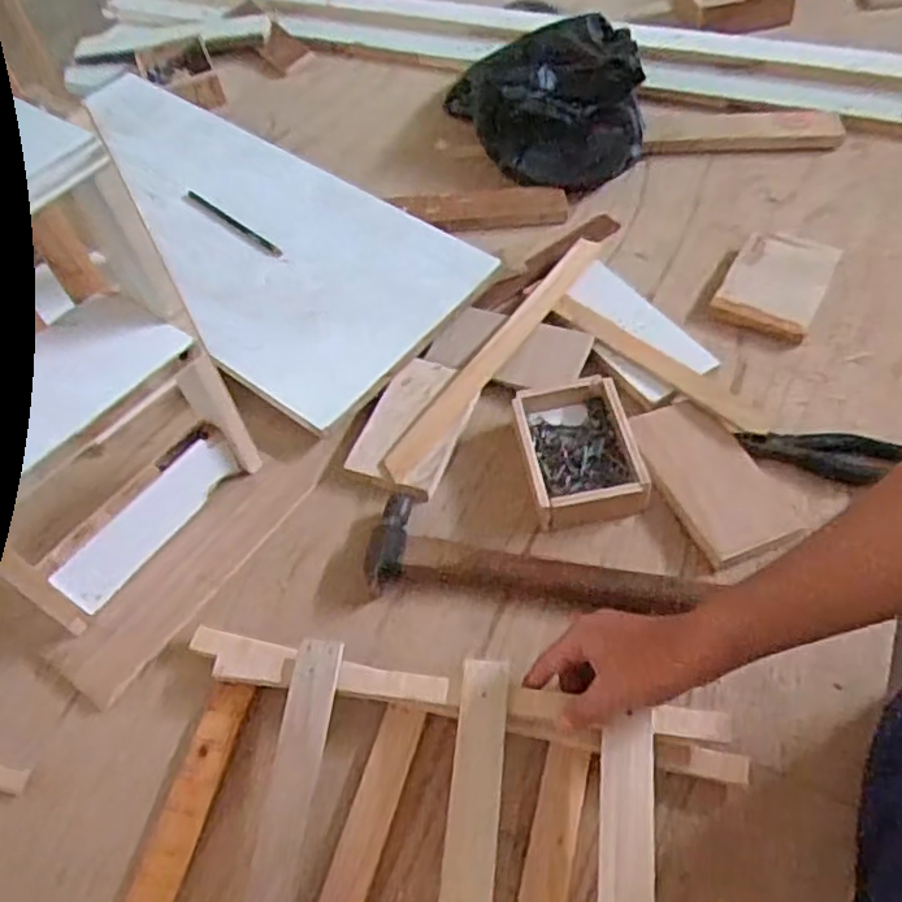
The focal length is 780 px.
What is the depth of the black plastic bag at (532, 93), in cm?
100.3
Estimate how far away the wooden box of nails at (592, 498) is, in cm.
70.6
